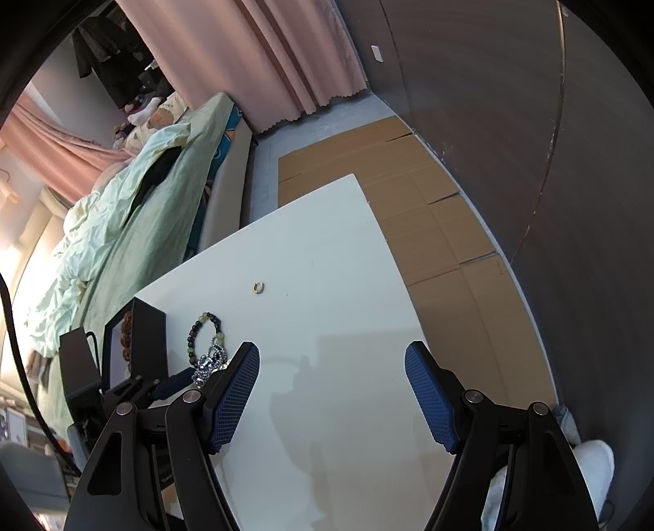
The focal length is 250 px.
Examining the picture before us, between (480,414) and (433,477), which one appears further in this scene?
(433,477)

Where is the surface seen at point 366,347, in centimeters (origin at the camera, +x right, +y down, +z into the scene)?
(2.7, 5.1, 18.7)

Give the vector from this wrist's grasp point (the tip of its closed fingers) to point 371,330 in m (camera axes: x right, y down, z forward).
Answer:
(0.031, 0.002, 0.062)

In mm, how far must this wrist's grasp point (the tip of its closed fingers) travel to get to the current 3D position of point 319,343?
78

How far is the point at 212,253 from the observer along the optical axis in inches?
12.59

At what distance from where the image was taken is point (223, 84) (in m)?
1.046

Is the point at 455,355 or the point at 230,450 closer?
the point at 230,450

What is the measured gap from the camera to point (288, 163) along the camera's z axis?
117.7 cm

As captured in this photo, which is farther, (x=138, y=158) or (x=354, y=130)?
(x=354, y=130)

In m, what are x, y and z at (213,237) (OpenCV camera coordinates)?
(-0.361, -0.134, 0.710)

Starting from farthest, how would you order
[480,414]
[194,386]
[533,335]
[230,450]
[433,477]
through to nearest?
[533,335], [194,386], [230,450], [433,477], [480,414]

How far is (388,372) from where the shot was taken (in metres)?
0.172

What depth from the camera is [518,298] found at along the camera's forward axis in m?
0.526

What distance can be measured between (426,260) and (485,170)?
310 millimetres

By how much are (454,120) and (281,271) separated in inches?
26.87

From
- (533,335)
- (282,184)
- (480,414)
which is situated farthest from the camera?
(282,184)

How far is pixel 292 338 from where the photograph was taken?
216 millimetres

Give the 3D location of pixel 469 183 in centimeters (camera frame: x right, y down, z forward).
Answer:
(43.2, -30.5, 65.7)

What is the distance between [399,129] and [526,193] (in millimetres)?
821

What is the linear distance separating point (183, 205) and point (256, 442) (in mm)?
653

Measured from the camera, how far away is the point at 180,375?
21.8 cm

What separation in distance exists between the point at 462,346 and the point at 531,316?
0.696 feet

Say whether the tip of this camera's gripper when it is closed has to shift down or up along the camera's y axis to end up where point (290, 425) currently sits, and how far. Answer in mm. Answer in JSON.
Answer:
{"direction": "down", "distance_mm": 81}

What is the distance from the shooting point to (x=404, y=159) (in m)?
0.897

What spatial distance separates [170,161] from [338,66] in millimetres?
1093

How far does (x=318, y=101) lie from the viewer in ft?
4.131

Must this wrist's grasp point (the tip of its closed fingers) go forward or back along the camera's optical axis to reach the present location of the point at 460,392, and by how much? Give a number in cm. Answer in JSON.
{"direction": "back", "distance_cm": 5.5}
